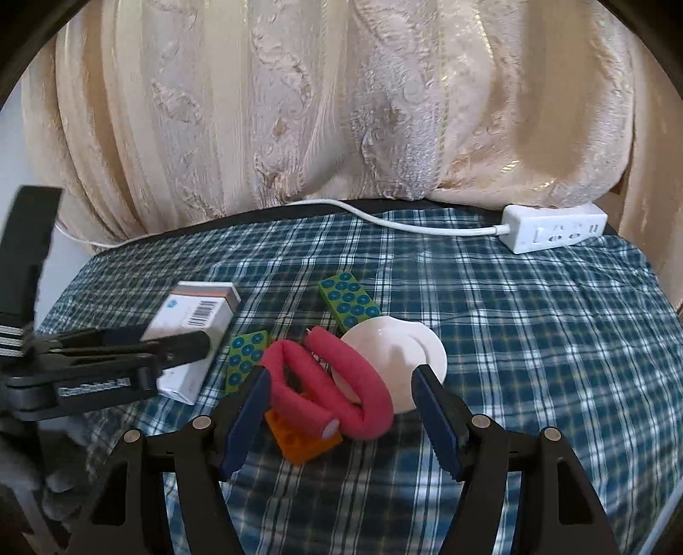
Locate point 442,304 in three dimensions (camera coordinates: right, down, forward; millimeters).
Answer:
(78, 3, 197)

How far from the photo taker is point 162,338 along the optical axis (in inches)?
4.83

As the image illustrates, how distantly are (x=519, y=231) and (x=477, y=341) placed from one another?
0.132 meters

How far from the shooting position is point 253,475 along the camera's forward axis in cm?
12.2

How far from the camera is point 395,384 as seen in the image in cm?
13.6

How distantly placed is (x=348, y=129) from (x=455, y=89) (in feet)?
0.398

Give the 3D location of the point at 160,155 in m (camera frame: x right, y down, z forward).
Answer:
(-0.293, -0.234, 0.299)

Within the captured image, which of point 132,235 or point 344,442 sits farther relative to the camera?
point 132,235

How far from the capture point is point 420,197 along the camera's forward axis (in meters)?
0.300

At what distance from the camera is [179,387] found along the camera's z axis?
136 mm

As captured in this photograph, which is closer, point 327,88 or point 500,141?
point 327,88

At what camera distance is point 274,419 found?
12.8 centimetres

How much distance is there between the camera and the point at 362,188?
0.325 metres

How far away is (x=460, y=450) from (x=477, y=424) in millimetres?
12

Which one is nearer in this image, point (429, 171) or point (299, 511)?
point (299, 511)

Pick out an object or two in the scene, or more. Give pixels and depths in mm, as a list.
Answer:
- orange block [299,444]: 117 mm
- white dish [406,346]: 151 mm
- cream patterned curtain [342,107]: 212 mm
- box [197,312]: 180 mm
- white power strip [555,233]: 212 mm

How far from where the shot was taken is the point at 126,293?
29.3 centimetres

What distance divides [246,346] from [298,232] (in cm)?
18.1
